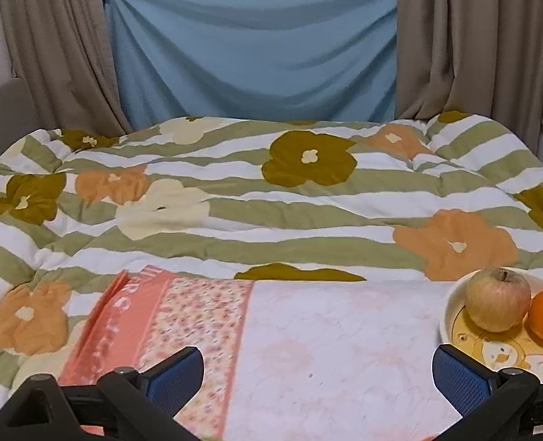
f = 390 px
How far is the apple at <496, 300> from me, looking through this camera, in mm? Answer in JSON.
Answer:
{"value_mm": 326}
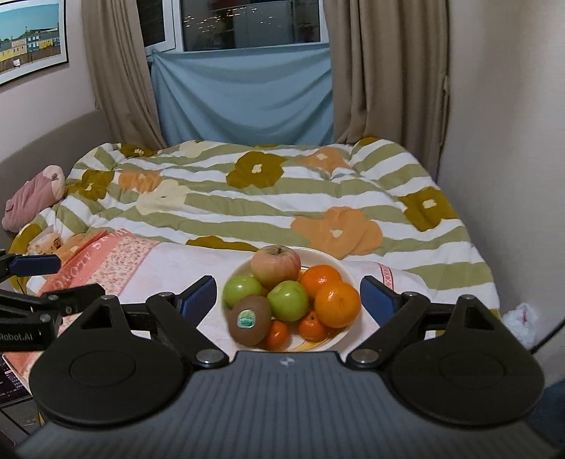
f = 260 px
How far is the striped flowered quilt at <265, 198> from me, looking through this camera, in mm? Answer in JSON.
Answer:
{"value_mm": 947}
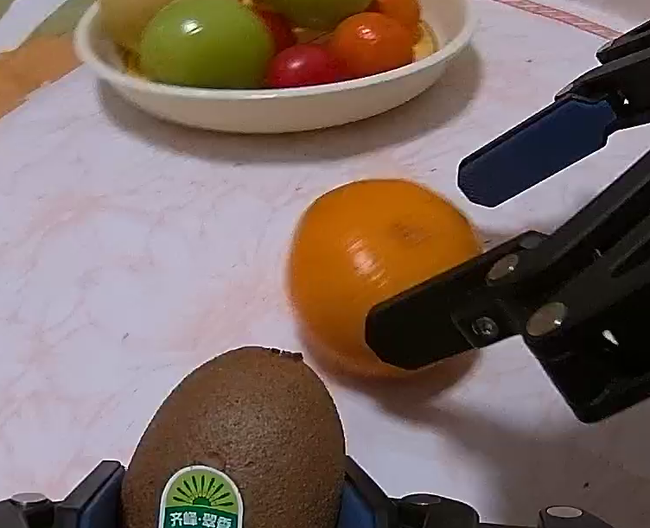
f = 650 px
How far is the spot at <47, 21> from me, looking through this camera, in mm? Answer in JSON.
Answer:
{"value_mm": 738}
